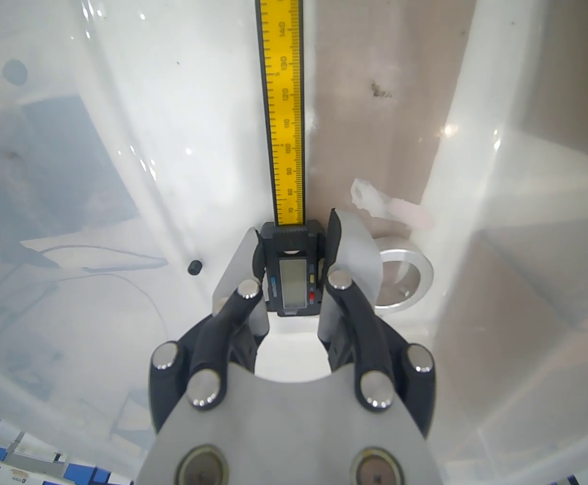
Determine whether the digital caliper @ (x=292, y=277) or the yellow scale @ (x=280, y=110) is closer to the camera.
the yellow scale
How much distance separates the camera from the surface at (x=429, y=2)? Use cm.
7.0 cm
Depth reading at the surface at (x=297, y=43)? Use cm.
7.2 cm
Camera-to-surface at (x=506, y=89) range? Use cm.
8.4 cm
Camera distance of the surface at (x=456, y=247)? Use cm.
13.1 cm
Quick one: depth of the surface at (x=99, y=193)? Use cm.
12.0 cm
